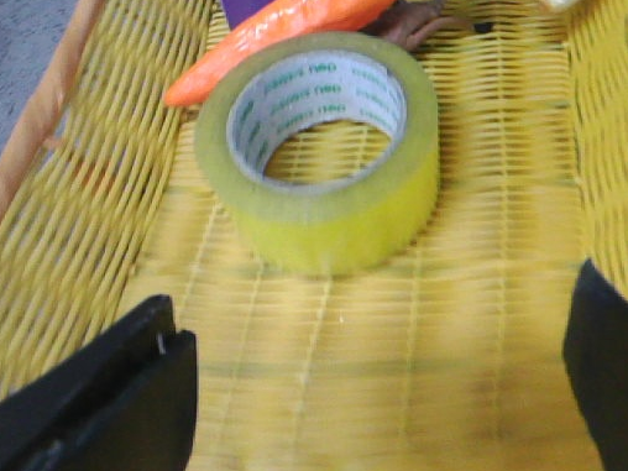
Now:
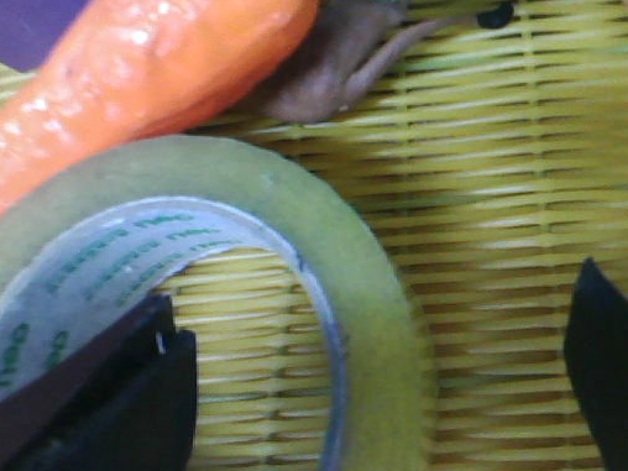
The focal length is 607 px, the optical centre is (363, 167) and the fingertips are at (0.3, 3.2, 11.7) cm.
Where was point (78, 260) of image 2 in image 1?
[279, 81]
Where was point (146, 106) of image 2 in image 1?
[326, 13]
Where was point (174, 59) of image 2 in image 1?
out of view
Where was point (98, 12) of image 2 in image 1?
out of view
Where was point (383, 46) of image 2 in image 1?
[427, 24]
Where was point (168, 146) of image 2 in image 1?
[334, 30]
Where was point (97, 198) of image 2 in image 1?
[296, 50]
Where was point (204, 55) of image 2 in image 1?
out of view
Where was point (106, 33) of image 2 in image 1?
out of view
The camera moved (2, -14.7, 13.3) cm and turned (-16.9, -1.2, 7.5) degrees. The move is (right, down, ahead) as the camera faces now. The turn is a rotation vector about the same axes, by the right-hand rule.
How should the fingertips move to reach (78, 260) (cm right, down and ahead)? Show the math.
Match in image 1: (279, 81)
Lens distortion: small
Without the rotation = (279, 81) rotated by (16.9, 1.2, -7.5) degrees = (261, -102)
Parallax in y = -102 - 260 = -362 px
Pixels from centre = -102 - 167 = -269 px
Depth = (focal length · move down - pixels from centre · move ahead) / parallax = (607 · (-14.7) - (-269) · 13.3) / (-362) = (-8922.9 - (-3577.7)) / (-362) = -5345.2 / (-362) = 14.8 cm
Right of the camera = (x - centre x) · depth / focal length = (78 - 363) · 14.8 / 607 = -6.9 cm
Down from the camera = (y - centre y) · depth / focal length = (260 - 167) · 14.8 / 607 = 2.3 cm
Offset = (right, down, depth) - fingertips = (-6.9, 2.3, 14.8) - (0.3, 3.2, 11.7) = (-7.2, -0.9, 3.1) cm
If I closed now, would that point be between the fingertips? no
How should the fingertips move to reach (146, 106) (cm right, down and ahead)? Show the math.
Match in image 1: (326, 13)
Lens distortion: small
Without the rotation = (326, 13) rotated by (16.9, 1.2, -7.5) degrees = (300, -192)
Parallax in y = -192 - 106 = -298 px
Pixels from centre = -192 - 167 = -359 px
Depth = (focal length · move down - pixels from centre · move ahead) / parallax = (607 · (-14.7) - (-359) · 13.3) / (-298) = (-8922.9 - (-4774.7)) / (-298) = -4148.2 / (-298) = 13.9 cm
Right of the camera = (x - centre x) · depth / focal length = (146 - 363) · 13.9 / 607 = -5.0 cm
Down from the camera = (y - centre y) · depth / focal length = (106 - 167) · 13.9 / 607 = -1.4 cm
Offset = (right, down, depth) - fingertips = (-5.0, -1.4, 13.9) - (0.3, 3.2, 11.7) = (-5.3, -4.6, 2.2) cm
If I closed now, would that point be between the fingertips? no
